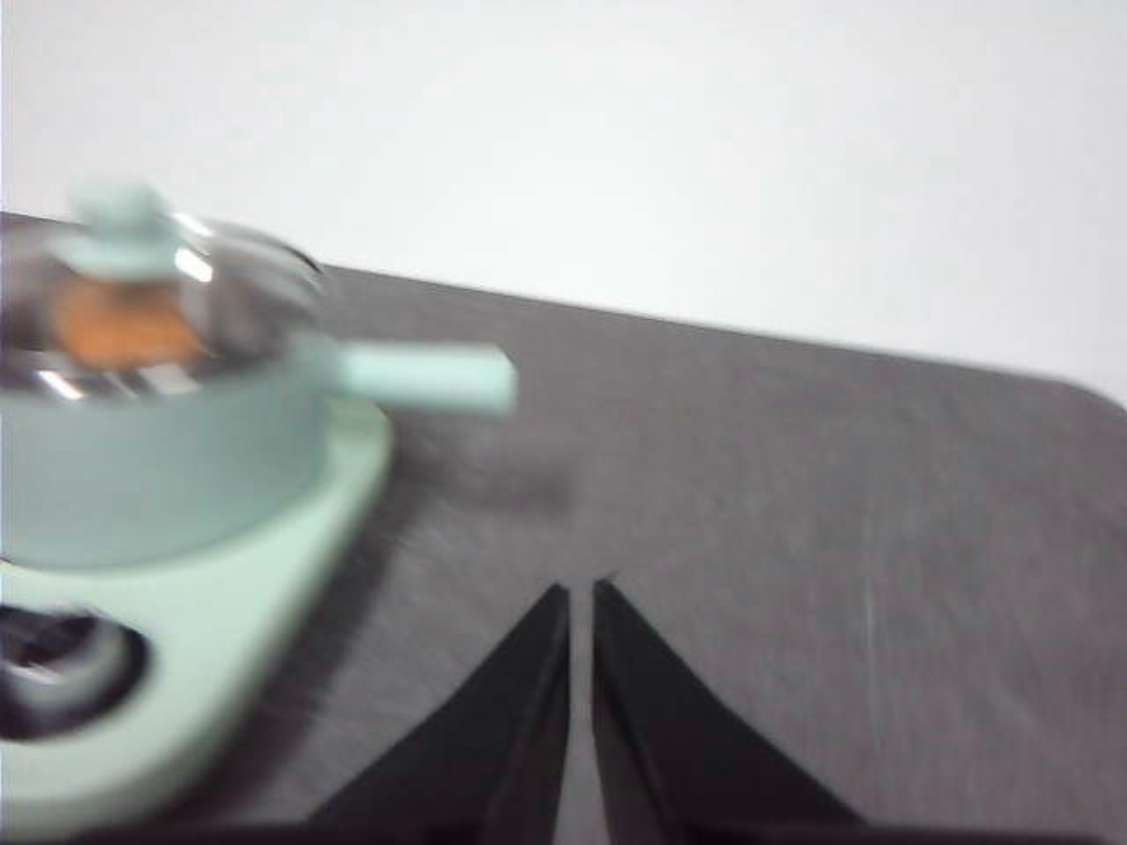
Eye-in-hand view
If a laser pointer's dot moved from the stubby rounded side handle at 409,377 to the lid at 131,300 on a screen displaying this picture, would it travel left or right? Left.
With only leftward moves allowed in the camera's view, which of the stubby rounded side handle at 409,377 or the lid at 131,300 should be moved to close the gap between them? The stubby rounded side handle.
